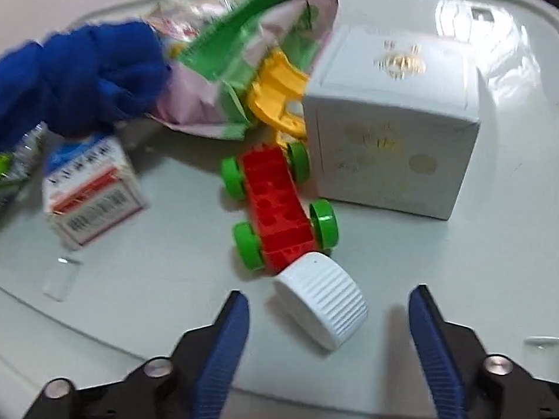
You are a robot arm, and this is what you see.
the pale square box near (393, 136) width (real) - 6 cm.
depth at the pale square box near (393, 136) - 13 cm.
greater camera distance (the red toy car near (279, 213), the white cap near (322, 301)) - The red toy car.
